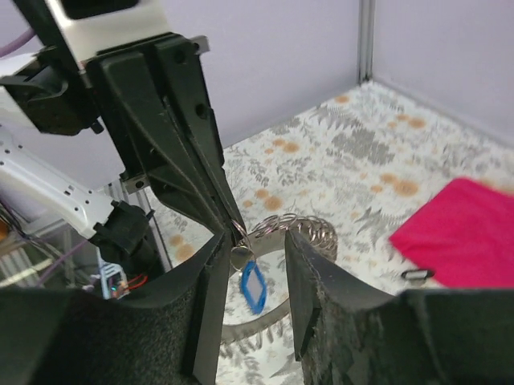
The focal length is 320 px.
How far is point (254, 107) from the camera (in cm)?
86.4
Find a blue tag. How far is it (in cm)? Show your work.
Position in the image: (252, 280)
Edges: (243, 293), (265, 282)
Span in pixels = √((265 - 243)² + (293 - 282)²) = 25 px
Physical span ≈ 1.7 cm
Distance = focal length · physical span / span in pixels = 320 · 1.7 / 25 = 21.8 cm
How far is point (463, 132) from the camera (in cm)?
69.2
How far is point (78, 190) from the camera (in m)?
0.47
